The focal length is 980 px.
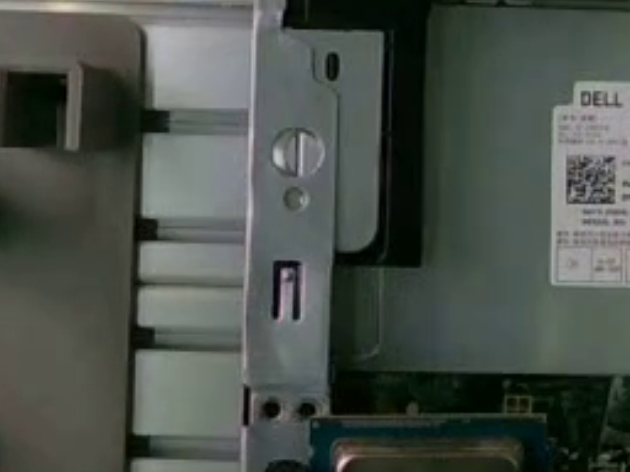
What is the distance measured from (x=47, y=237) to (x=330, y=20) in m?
0.205

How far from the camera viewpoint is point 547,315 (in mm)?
202

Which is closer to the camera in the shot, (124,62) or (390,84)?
(390,84)

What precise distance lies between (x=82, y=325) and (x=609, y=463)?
193mm

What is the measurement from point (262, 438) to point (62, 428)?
19.5 cm

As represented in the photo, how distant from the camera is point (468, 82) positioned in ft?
0.645

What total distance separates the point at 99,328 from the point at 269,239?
18.9 centimetres

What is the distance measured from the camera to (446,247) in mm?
201

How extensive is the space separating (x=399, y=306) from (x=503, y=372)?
26mm

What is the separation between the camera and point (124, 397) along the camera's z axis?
0.365 metres

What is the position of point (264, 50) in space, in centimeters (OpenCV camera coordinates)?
(-1.0, -3.6, 18.5)

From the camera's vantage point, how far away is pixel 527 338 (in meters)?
0.203

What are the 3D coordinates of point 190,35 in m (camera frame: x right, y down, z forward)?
(-0.046, -0.074, 0.356)

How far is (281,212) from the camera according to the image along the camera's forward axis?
0.188 meters

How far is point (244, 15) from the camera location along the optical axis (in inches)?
13.95

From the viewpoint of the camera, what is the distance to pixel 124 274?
361 millimetres

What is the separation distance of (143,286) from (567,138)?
0.207m

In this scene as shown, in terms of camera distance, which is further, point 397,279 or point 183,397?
point 183,397

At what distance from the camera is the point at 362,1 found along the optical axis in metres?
0.186

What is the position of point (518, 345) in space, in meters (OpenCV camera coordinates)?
(0.042, 0.022, 0.203)
